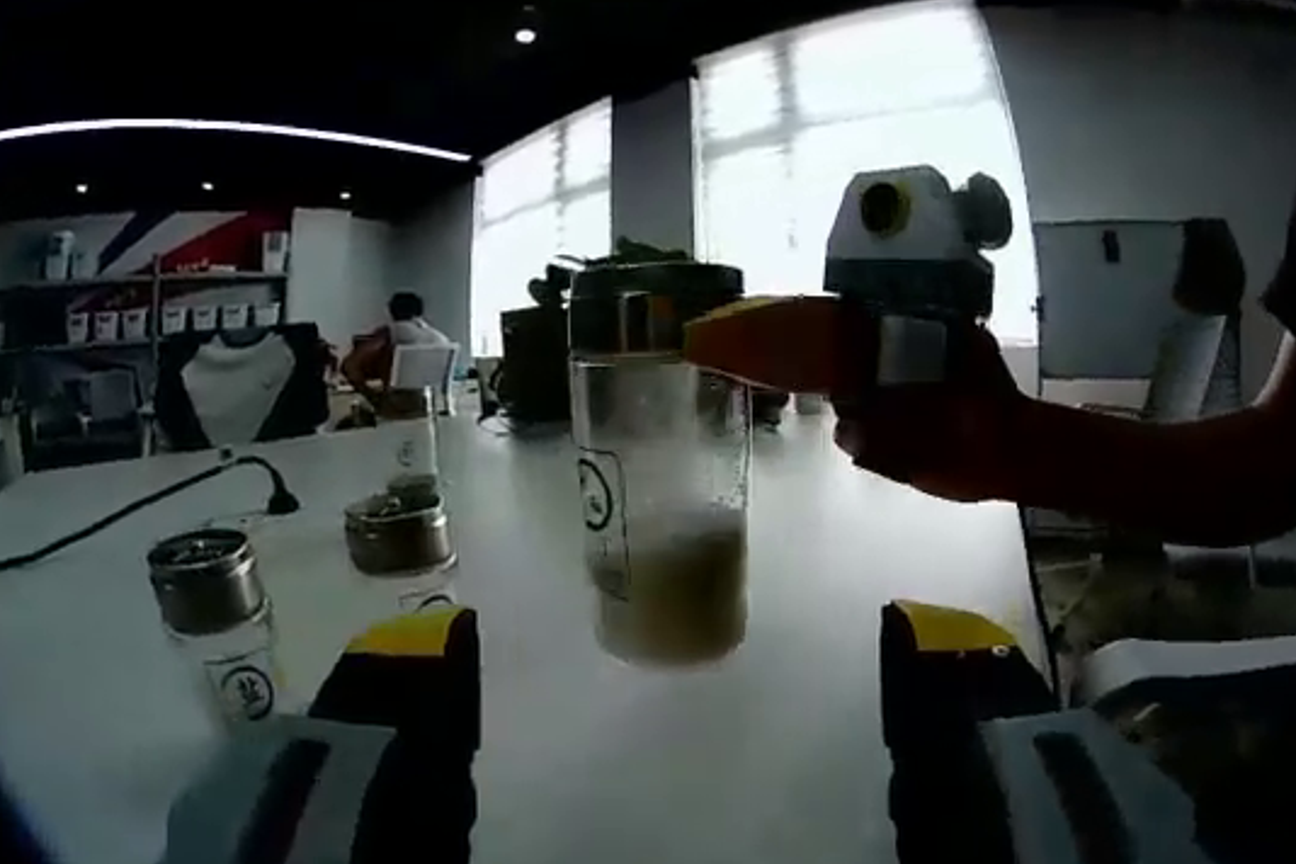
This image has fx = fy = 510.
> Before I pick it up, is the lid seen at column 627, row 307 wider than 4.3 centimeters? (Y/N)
N
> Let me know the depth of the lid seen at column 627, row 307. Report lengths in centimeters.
12.6 centimeters
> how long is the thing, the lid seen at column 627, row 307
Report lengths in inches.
1.5 inches
